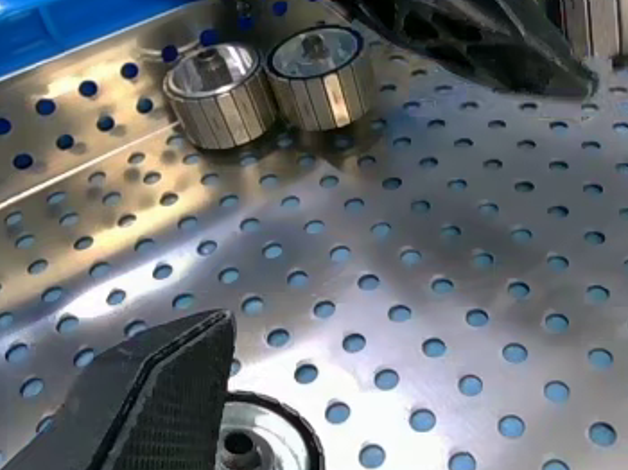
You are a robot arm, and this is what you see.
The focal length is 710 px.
Query: Measured against the metal roller, does the perforated steel tray seen at (487,286) sit left or right in the frame? Answer in JSON.
Result: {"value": "right"}
Query: If the gripper fingers can only open to 2.3 inches, is the metal roller too wide to fit between them? Answer in JSON.
Result: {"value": false}
Query: Up or down in the image: which way must the perforated steel tray seen at (487,286) move to reach the metal roller? Answer in JSON.
Result: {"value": "up"}
